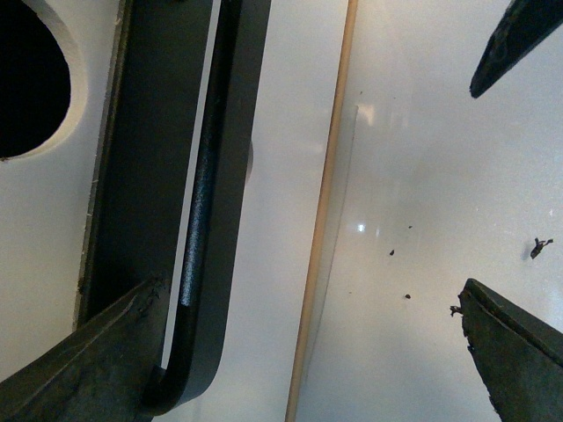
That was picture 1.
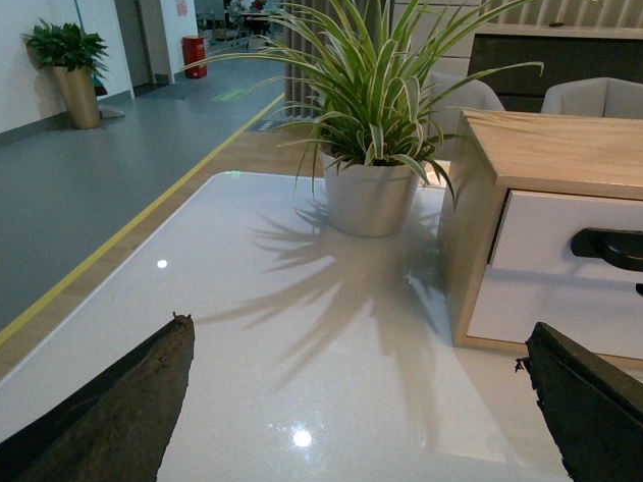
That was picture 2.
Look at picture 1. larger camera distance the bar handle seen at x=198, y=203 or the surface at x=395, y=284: surface at x=395, y=284
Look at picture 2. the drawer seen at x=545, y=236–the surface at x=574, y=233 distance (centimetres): 2.3
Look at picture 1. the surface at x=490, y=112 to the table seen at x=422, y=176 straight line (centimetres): 5.2
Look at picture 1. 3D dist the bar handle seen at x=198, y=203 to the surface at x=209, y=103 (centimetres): 2.4
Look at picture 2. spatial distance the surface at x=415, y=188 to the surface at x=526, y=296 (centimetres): 27.9
